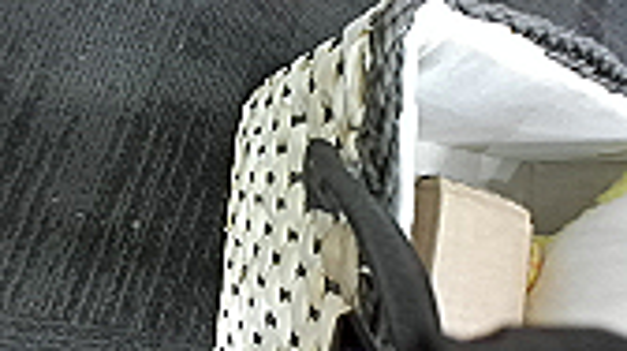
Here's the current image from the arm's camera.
From the viewpoint of this photo, the spot at pixel (39, 39) is 8.4 inches away.
The camera is separated from the spot at pixel (147, 218) by 9.4 inches.
The spot at pixel (31, 296) and the spot at pixel (69, 207) sit about 2.3 inches from each other.
The spot at pixel (181, 98) sits 9.9 inches from the camera.
The spot at pixel (69, 207) has a depth from the camera of 8.5 inches.
